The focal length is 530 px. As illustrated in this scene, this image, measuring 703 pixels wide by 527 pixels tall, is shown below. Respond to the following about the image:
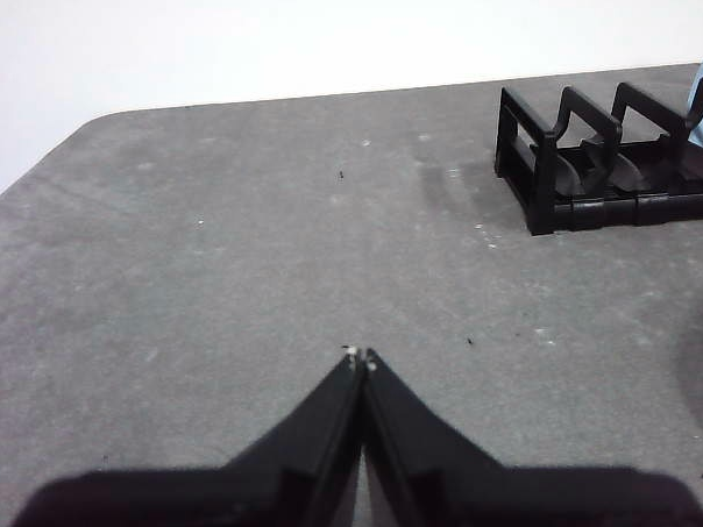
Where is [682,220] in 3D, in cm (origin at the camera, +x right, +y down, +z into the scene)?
(24.7, -3.2, 39.2)

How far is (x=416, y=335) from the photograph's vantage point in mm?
315

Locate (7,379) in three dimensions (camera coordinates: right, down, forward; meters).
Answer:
(-0.199, 0.067, 0.311)

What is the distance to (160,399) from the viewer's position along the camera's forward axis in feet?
0.949

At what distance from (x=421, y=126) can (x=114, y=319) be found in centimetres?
40.0

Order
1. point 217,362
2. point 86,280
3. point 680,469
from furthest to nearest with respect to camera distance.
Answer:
point 86,280 → point 217,362 → point 680,469

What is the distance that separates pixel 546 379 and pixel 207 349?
0.193 m

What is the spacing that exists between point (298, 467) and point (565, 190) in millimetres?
384

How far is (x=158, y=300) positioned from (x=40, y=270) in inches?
4.54

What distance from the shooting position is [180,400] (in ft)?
0.942

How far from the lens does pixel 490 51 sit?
0.724 metres

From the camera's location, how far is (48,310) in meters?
0.365

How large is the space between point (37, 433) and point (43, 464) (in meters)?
0.023

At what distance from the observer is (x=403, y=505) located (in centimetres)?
7.8

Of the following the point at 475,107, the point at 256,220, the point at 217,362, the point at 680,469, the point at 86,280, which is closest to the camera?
the point at 680,469

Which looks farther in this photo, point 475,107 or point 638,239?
point 475,107

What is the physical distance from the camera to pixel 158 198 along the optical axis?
0.498 meters

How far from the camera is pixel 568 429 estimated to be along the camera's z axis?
251mm

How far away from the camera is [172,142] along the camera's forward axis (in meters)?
0.621

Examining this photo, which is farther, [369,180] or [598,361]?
[369,180]

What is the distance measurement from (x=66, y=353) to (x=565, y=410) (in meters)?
0.286

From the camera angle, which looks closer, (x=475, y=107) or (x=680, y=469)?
(x=680, y=469)

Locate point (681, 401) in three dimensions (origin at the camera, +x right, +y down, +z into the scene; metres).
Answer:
(0.161, 0.068, 0.257)
